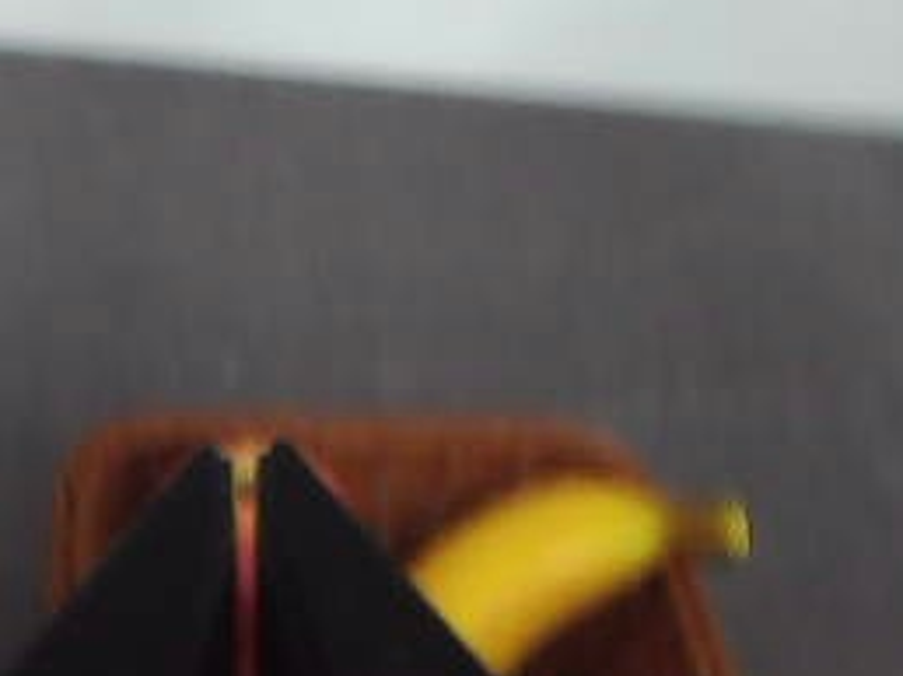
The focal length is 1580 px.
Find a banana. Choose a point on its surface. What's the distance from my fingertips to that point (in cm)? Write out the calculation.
Where the fingertips would meet: pixel (258, 491), depth ≈ 12.3 cm
Banana: pixel (565, 544), depth ≈ 48.6 cm
Ahead = object depth − fingertip depth = 48.6 − 12.3 = 36.3 cm
Right of the fingertips ≈ 9.6 cm
Down from the fingertips ≈ 10.3 cm
Total distance = √(ahead² + right² + down²) = √(36.3² + 9.6² + 10.3²) = 38.9 cm
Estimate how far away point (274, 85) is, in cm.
78.1
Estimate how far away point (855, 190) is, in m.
0.781
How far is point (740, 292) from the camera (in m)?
0.708
